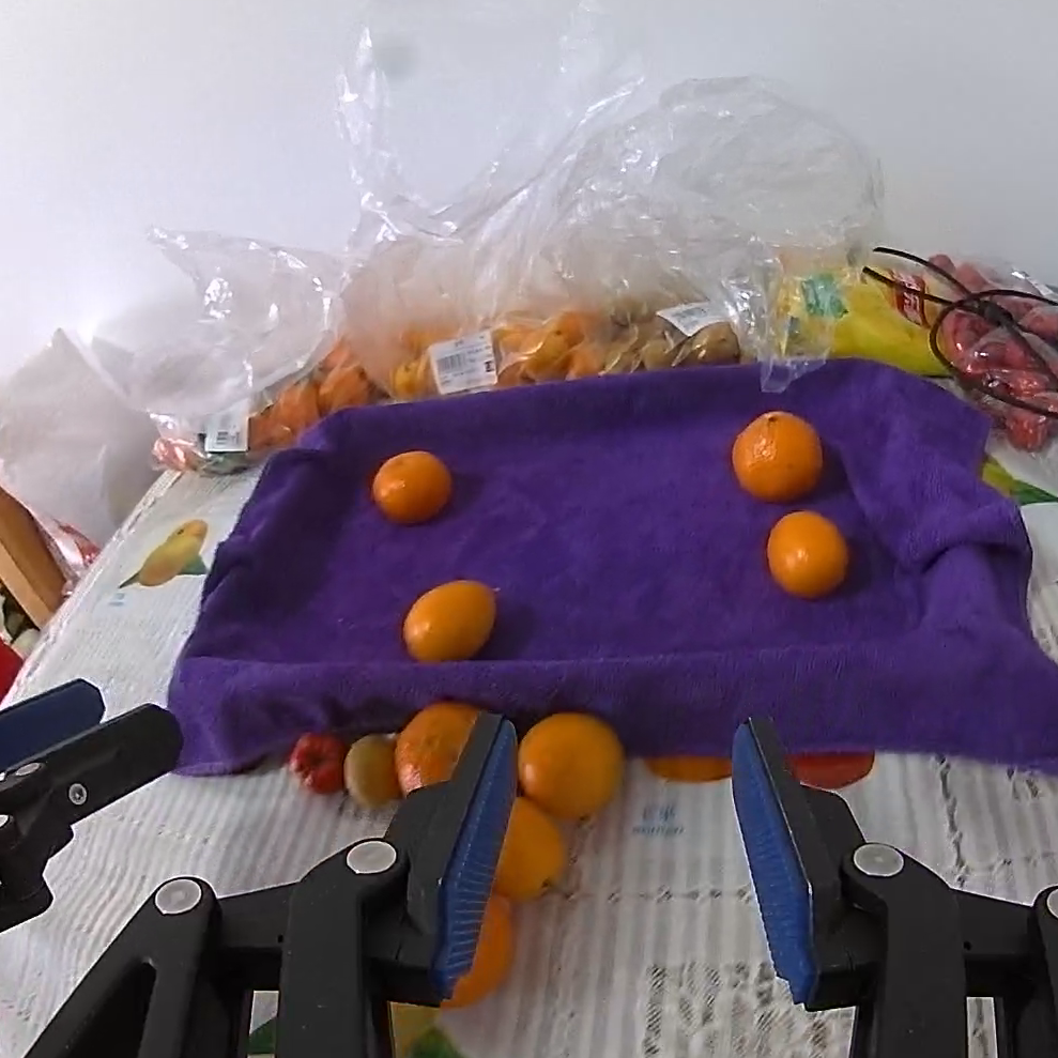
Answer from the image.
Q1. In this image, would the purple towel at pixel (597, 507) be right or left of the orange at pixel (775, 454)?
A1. left

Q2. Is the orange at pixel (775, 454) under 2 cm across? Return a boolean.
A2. false

